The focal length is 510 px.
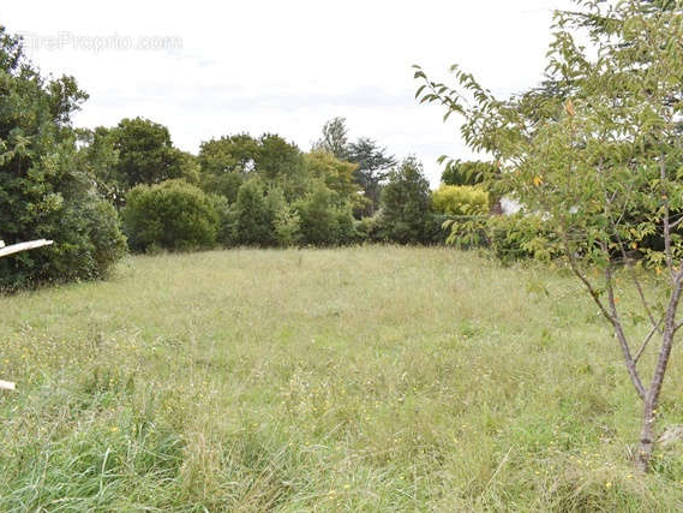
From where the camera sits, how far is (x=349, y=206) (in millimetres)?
21780

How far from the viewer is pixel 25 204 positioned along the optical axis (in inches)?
388

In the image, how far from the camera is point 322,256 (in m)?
15.4

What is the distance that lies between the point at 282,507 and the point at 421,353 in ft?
10.1

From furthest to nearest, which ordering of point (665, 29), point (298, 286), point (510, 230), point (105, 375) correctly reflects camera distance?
1. point (298, 286)
2. point (105, 375)
3. point (510, 230)
4. point (665, 29)

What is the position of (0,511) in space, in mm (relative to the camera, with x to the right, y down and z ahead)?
(-1571, 1174, 2394)

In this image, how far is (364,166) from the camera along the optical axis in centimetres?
4530

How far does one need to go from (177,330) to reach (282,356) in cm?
182

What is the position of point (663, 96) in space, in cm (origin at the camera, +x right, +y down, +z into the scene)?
(195, -97, 303)

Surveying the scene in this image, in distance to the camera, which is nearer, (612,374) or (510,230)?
(510,230)

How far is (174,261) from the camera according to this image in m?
14.9

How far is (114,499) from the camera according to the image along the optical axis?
8.39 feet

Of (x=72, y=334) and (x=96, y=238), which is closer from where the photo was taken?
(x=72, y=334)

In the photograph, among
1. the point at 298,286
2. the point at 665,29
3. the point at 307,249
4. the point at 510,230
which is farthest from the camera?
the point at 307,249

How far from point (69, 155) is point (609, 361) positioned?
10683 mm

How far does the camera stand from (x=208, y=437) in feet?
9.70

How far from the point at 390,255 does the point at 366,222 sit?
6.04 meters

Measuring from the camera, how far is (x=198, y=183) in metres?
30.6

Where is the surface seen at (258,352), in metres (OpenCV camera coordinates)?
(-0.90, 1.05, 5.58)

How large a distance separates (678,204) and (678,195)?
0.65 ft

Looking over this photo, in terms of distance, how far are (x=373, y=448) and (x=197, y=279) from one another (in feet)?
26.9

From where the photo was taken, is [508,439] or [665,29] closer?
[665,29]

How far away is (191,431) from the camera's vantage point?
297 cm
